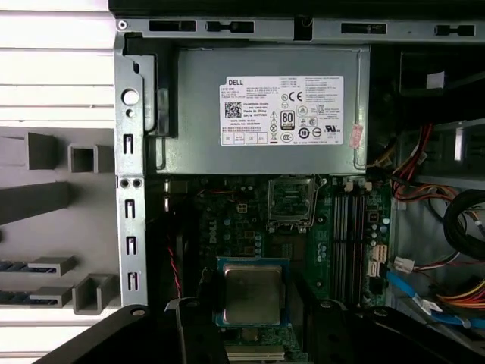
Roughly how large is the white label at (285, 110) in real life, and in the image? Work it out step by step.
Real size ≈ 7.7 cm
Edge pixels: (220, 111), (342, 110)
Apparent size = √((342 − 220)² + (111 − 110)²) = 122 px
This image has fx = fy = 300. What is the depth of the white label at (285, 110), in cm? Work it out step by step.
Distance = focal length × real size / apparent size = 300 × 7.7 / 122 = 18.9 cm
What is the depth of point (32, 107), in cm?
33.9
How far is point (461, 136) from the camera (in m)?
0.338
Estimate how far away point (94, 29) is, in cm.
33.1
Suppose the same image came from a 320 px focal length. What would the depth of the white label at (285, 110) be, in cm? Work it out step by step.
Distance = focal length × real size / apparent size = 320 × 7.7 / 122 = 20.2 cm
